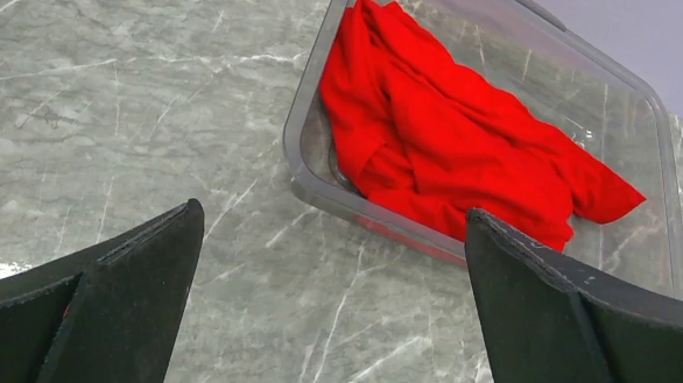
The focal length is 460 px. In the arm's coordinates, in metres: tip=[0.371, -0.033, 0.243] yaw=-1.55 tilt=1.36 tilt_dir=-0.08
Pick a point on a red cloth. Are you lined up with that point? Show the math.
Red cloth: at (434, 142)
Where the gripper would land if lowered straight down: (209, 309)
Offset right in the picture: about 0.166 m
Offset up in the picture: about 0.152 m
Picture right, in the arm's axes = (cos(yaw), sin(yaw)) = (cos(-1.55), sin(-1.55)) = (0.021, -1.000)
Picture up, in the arm's axes = (-sin(yaw), cos(yaw)) = (1.000, 0.021)
Move = offset right * picture right + offset up * picture up = 0.166 * (0.021, -1.000) + 0.152 * (1.000, 0.021) = (0.155, -0.163) m
New position = tip + move = (0.371, -0.033) + (0.155, -0.163) = (0.526, -0.196) m
Distance to move = sqrt(0.155^2 + (-0.163)^2) = 0.225 m
Lined up (within 0.02 m)? 0.225 >= 0.02, so no
